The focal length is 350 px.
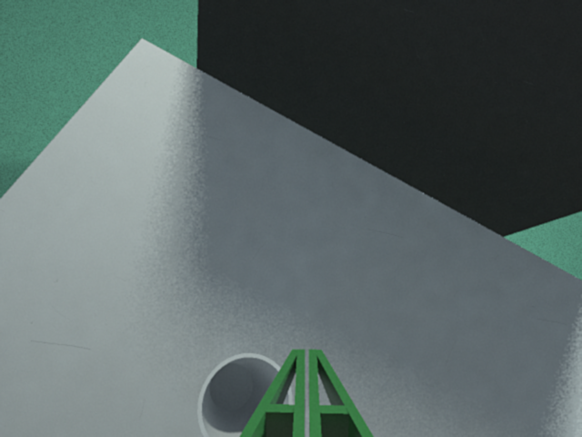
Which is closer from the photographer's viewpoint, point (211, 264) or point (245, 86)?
point (211, 264)

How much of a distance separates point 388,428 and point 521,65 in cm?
49.6

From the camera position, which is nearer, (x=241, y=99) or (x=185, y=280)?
(x=185, y=280)

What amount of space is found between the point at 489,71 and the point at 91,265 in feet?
1.885

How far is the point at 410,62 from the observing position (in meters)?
0.544

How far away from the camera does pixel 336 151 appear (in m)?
0.501

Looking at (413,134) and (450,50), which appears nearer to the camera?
(450,50)

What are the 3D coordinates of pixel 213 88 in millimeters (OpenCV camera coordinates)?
(-106, -176, 481)

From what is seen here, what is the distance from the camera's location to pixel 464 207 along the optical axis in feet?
2.604

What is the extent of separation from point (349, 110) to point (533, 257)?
0.395m

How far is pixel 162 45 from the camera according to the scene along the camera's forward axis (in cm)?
141.6

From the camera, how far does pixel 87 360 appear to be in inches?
13.65

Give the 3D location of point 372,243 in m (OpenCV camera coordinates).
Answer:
(0.108, 0.033, 0.470)

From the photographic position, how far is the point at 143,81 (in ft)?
1.499

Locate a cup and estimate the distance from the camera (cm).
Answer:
(235, 393), 36.8 cm

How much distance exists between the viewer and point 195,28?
148.5 centimetres

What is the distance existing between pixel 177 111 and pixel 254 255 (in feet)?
0.692

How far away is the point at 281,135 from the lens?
0.486 metres
